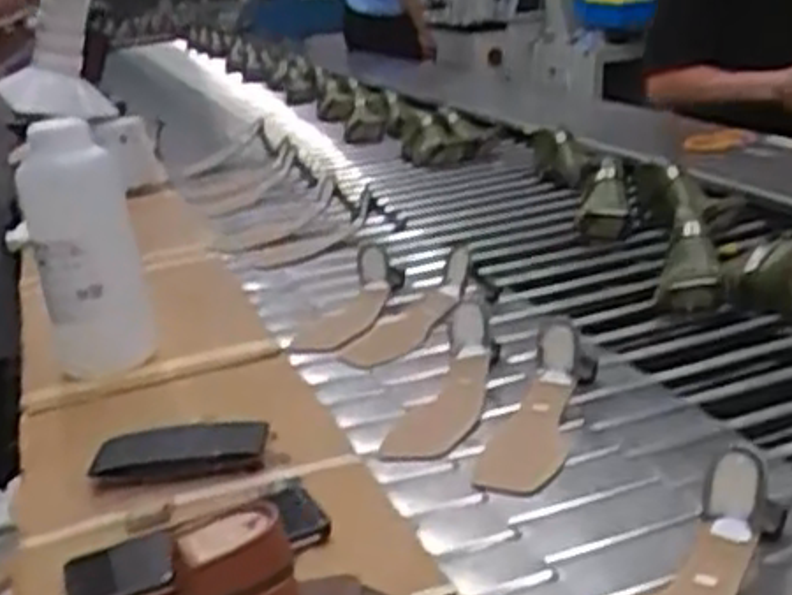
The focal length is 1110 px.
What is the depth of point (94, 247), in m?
1.021
